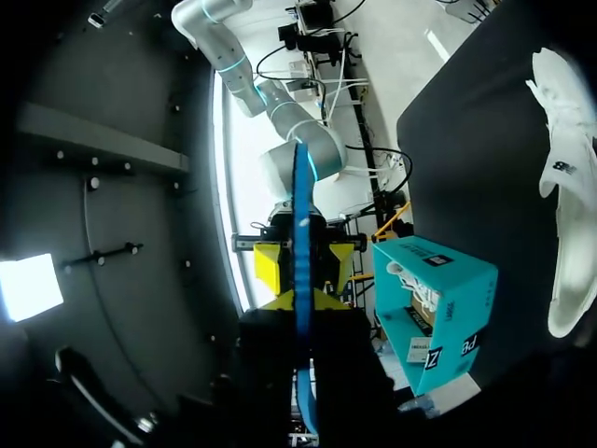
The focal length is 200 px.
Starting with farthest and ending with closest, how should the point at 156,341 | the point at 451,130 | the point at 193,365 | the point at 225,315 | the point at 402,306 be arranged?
the point at 225,315
the point at 193,365
the point at 156,341
the point at 402,306
the point at 451,130

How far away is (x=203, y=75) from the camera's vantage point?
287.6cm

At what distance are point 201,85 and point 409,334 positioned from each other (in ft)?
15.017

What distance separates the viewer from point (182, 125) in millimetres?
2894

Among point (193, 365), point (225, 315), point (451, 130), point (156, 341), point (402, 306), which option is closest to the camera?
point (451, 130)

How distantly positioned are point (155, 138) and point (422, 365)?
3745mm

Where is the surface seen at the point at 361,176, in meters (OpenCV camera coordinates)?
(0.953, -0.695, 3.064)

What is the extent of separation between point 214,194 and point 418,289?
10.158ft

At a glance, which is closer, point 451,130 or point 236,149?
point 451,130

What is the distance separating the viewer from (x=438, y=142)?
0.361 meters

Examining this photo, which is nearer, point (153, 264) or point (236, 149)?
point (153, 264)

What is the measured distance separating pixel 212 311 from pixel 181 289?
84.1cm

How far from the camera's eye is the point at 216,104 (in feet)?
9.576

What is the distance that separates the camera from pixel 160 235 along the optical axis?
2.440 metres

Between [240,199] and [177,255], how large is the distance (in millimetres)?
1457

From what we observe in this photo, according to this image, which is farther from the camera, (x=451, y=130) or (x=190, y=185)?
(x=190, y=185)

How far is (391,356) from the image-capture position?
2.411 meters

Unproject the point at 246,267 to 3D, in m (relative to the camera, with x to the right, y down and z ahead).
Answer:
(-0.996, 0.847, 3.311)

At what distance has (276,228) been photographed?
0.733 ft

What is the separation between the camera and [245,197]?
320.9 centimetres

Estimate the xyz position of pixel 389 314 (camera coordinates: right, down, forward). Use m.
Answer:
(0.316, 0.346, 0.610)

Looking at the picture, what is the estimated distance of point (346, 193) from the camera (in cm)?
308.8

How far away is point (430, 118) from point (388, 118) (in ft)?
6.928
